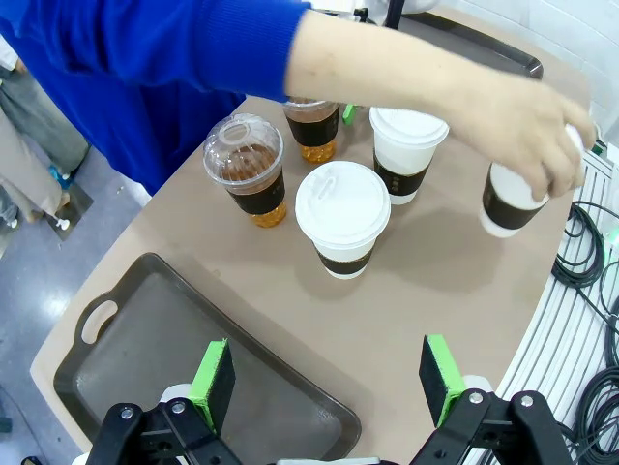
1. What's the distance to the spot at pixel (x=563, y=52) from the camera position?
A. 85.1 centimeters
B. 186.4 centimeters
A
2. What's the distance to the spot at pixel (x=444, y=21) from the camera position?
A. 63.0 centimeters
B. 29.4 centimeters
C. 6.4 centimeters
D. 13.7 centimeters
A
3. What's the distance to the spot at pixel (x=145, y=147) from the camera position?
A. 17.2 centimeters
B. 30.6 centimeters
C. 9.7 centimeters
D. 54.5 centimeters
D
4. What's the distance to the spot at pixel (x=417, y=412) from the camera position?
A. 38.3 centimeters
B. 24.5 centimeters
A
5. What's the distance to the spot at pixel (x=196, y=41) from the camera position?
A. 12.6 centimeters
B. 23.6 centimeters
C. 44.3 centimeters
B
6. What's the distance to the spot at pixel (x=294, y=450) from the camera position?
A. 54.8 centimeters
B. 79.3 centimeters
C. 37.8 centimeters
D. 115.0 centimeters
C
